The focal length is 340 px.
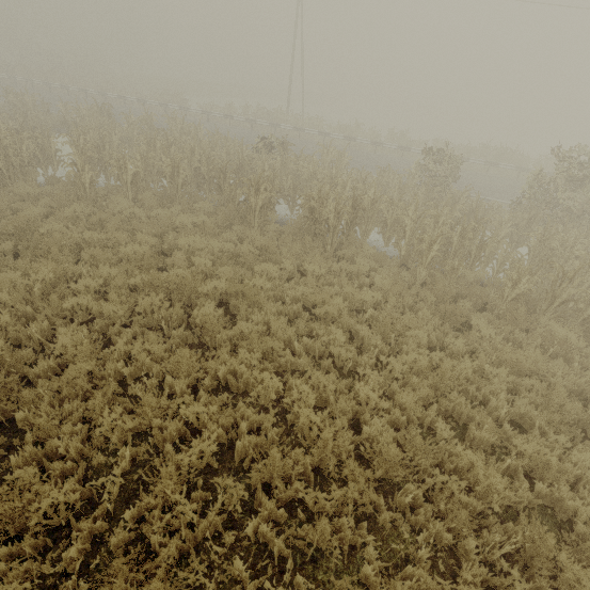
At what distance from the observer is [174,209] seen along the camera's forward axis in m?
10.9

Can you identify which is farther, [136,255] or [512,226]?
[512,226]

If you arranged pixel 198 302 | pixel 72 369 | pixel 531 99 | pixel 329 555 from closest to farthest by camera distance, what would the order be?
pixel 329 555
pixel 72 369
pixel 198 302
pixel 531 99

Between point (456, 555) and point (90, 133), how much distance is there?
1880cm

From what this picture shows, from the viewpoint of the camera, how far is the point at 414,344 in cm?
663

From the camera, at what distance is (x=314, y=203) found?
1003cm

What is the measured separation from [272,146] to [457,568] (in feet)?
50.9

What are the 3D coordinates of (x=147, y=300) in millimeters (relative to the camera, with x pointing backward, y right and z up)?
(-7251, -3097, -114)

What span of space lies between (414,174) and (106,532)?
51.5 ft

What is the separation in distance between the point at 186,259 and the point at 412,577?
7375mm

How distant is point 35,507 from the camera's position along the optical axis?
365cm

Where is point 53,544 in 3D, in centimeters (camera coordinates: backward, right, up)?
(-372, -262, -272)

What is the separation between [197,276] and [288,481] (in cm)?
458

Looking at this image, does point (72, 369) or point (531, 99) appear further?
point (531, 99)

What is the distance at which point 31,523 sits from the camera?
3519 mm

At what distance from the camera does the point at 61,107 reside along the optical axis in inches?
788

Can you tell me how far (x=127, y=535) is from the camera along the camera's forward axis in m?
3.72

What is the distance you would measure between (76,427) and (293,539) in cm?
315

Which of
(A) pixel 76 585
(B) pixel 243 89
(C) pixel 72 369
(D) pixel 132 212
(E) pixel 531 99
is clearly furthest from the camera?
(E) pixel 531 99

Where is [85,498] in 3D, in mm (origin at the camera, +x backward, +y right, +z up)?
(-4133, -2526, -2465)

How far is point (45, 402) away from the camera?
481cm

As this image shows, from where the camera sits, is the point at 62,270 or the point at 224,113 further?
the point at 224,113

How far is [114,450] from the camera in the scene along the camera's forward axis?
4.67 m
